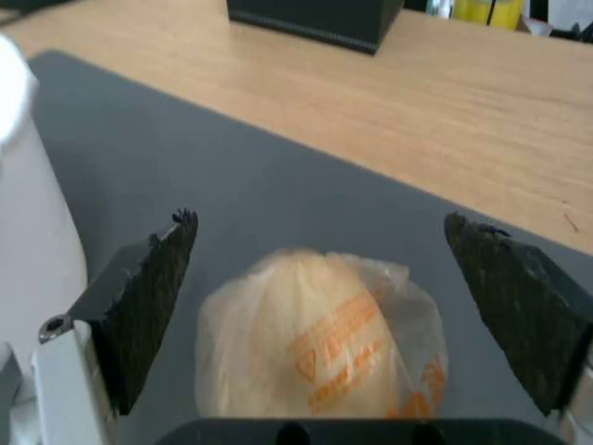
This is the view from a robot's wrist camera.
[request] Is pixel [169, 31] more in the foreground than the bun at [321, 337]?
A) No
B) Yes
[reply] A
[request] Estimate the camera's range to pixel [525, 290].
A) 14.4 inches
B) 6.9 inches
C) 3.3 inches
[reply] C
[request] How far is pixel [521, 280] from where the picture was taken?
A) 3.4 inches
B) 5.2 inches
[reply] A
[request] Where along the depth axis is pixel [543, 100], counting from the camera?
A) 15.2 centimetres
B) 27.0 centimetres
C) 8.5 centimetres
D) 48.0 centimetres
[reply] B
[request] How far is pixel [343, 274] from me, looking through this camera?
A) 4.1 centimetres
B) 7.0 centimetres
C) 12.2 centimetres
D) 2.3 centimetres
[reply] C
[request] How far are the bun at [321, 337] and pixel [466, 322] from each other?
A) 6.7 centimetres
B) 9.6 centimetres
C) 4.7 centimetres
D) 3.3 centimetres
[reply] B
